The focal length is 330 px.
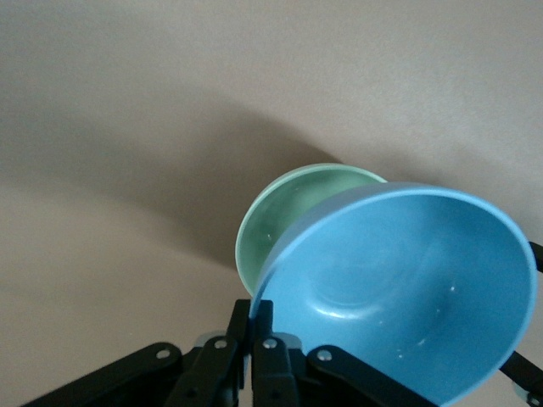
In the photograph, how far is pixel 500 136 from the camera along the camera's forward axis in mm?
275

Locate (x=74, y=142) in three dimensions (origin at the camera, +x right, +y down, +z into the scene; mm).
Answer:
(-156, -50, 255)

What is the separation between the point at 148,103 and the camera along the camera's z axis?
0.25 metres

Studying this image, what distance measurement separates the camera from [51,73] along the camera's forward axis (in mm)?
235

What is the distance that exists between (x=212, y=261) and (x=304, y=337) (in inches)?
5.32

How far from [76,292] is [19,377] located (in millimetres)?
131

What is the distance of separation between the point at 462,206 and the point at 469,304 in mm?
57

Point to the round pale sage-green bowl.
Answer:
(293, 212)

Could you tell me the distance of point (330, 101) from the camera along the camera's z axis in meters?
0.26

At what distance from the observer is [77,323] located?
12.61 inches

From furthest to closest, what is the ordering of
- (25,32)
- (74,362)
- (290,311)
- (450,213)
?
(74,362), (25,32), (290,311), (450,213)

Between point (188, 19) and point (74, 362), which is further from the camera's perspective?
point (74, 362)

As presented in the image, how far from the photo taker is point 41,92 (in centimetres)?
24.0

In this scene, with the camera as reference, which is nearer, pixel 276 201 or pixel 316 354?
pixel 316 354

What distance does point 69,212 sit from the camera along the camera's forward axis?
0.905 ft

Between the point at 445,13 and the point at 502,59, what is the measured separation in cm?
6.0

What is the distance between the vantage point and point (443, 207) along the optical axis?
163 mm

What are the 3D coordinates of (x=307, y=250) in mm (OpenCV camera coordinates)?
(18, 24, 181)
